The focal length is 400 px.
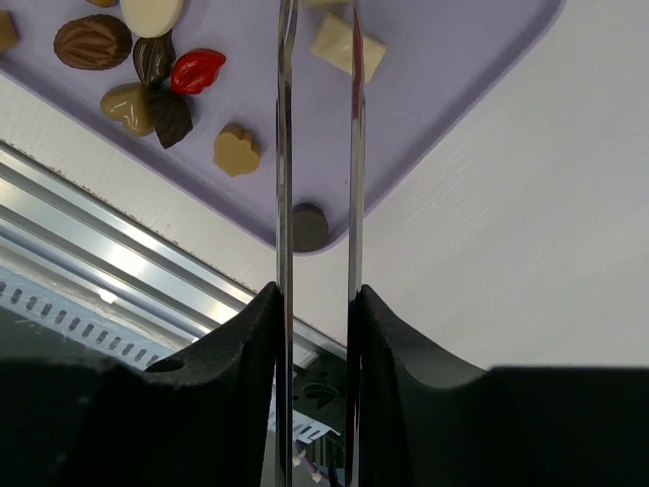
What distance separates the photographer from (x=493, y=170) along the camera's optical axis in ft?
0.810

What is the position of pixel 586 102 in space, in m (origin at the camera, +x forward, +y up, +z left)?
(0.225, 0.080, -0.149)

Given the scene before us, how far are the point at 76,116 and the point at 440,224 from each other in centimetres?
22.7

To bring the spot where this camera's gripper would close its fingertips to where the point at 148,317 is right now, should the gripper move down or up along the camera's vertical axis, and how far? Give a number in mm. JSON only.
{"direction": "down", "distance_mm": 39}

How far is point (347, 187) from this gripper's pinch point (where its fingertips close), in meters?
0.114

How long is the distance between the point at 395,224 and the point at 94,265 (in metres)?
0.214

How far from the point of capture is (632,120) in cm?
23.1

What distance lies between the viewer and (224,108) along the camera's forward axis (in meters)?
0.221

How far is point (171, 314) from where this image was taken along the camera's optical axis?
306 mm

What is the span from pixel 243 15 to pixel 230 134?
0.059m

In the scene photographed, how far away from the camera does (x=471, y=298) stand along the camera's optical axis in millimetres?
304

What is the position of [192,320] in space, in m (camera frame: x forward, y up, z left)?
(0.310, -0.060, 0.105)

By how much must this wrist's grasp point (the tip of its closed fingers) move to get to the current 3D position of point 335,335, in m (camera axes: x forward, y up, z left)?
(0.173, -0.057, -0.010)

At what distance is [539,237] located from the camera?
0.900ft

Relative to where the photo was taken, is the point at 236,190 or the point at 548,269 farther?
the point at 548,269

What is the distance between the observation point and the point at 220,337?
94 millimetres

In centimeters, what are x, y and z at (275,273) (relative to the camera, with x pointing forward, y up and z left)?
(28.8, -2.2, 3.7)

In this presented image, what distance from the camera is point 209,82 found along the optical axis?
20.7cm

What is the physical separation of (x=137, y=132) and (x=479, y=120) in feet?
0.637

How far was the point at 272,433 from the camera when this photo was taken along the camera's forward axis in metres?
0.098

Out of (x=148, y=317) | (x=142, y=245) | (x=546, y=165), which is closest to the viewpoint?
(x=546, y=165)

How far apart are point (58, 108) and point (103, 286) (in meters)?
0.133

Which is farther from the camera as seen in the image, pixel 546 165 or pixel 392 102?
pixel 546 165

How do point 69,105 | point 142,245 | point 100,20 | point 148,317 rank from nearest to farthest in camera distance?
point 100,20, point 69,105, point 142,245, point 148,317

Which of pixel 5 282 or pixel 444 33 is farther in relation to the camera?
pixel 5 282

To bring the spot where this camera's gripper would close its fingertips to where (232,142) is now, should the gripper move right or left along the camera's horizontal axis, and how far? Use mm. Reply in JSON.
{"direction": "left", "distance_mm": 48}

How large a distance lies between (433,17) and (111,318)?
0.984 feet
